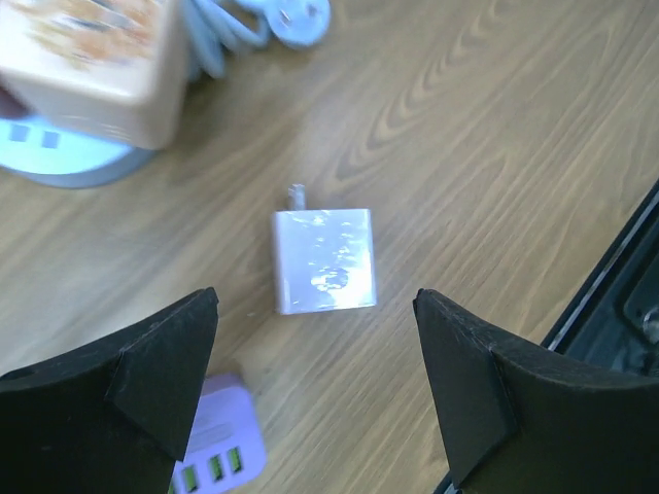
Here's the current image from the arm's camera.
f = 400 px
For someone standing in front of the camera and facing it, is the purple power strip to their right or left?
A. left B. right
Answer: B
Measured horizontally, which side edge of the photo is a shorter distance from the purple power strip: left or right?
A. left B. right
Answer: A
